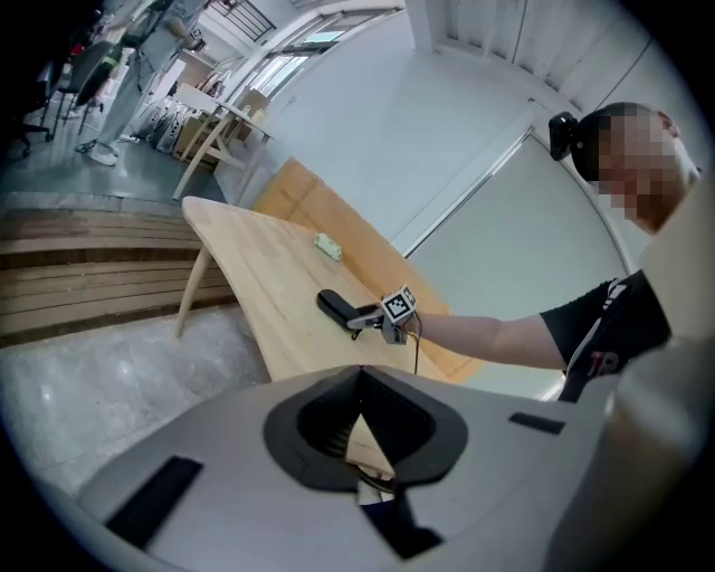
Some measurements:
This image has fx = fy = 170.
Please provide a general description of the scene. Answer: A person in a dark short-sleeved shirt, with a device worn on the head, reaches over a light wooden table in an indoor workspace. A gripping device bearing a black-and-white marker is at the person's hand, next to a dark elongated object on the tabletop. Chairs, another table and assorted items are visible in the background.
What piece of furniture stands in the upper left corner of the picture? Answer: A dark chair.
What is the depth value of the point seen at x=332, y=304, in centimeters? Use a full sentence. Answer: The estimated depth of the point seen at x=332, y=304 from the camera is 48.1 cm.
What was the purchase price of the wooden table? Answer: The price of the table cannot be determined from the photograph.
